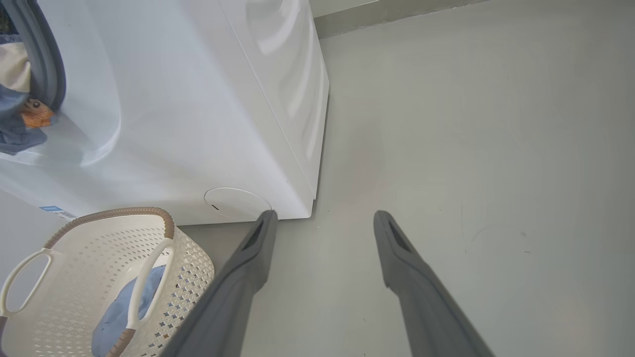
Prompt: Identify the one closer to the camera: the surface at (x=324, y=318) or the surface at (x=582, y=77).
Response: The surface at (x=324, y=318) is in front.

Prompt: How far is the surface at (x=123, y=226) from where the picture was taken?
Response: Looks like 41.5 cm.

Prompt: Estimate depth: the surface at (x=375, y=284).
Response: Approximately 33.7 cm.

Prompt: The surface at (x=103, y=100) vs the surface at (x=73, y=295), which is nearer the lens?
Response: Looks like the surface at (x=103, y=100).

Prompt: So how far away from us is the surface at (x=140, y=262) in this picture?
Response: It's about 48.1 cm away.

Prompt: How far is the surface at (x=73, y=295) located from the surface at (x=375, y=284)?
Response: Looks like 51.7 cm.

